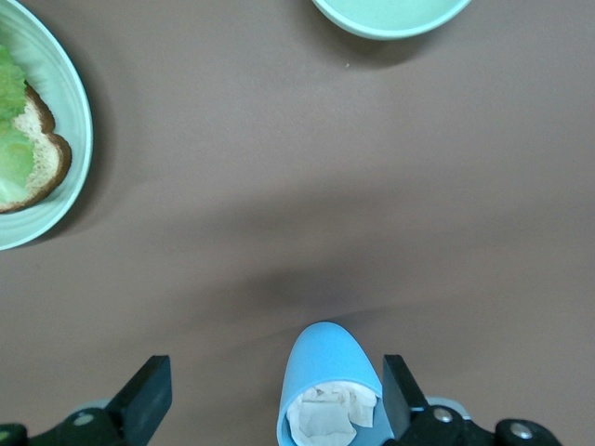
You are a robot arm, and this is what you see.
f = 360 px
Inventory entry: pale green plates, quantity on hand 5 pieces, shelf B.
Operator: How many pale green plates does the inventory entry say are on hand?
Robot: The entry lists 5 pieces on hand.
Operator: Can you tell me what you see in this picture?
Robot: A grey-brown surface holds a pale green plate with bread and lettuce at the left, part of another pale green dish at the top, and a blue cup-like container with white crumpled material inside near my black gripper fingers.
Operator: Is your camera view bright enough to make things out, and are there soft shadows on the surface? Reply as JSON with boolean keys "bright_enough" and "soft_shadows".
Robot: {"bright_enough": true, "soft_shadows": true}
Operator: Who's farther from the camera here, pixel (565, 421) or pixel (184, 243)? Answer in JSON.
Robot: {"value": "pixel (565, 421)"}
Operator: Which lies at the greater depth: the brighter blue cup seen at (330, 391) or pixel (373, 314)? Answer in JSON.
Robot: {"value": "pixel (373, 314)"}
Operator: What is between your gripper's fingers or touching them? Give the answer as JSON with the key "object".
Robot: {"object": "a blue cup-like container with white crumpled material inside"}
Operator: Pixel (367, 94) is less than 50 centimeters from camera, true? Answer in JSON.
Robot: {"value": true}
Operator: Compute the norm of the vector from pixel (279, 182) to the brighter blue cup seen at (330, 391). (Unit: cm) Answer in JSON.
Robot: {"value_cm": 16.8}
